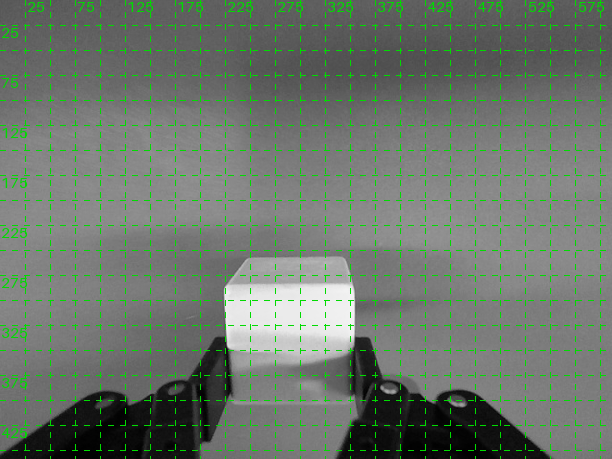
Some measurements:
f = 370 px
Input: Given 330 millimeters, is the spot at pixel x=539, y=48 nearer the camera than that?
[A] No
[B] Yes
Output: B
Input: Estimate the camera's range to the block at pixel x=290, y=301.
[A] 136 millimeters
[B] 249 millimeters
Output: A
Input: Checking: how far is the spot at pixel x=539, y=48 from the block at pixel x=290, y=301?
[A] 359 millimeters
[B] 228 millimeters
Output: B
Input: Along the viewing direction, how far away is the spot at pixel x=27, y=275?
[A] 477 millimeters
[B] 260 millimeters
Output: B
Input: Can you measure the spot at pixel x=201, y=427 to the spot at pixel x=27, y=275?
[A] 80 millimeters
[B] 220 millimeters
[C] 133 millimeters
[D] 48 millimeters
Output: B
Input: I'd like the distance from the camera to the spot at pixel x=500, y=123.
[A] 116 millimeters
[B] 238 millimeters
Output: B
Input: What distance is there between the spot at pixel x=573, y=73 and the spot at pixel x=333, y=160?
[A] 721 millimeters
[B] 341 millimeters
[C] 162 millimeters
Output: C
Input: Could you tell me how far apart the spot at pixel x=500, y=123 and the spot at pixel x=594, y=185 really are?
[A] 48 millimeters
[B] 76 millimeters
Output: B
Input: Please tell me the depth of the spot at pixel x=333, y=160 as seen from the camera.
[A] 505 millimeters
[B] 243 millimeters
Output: B
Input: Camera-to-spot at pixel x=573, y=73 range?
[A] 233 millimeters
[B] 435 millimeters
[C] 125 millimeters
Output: A
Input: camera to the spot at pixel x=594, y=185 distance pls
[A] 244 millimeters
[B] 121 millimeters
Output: A
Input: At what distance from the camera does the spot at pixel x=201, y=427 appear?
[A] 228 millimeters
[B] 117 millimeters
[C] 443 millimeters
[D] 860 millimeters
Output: B
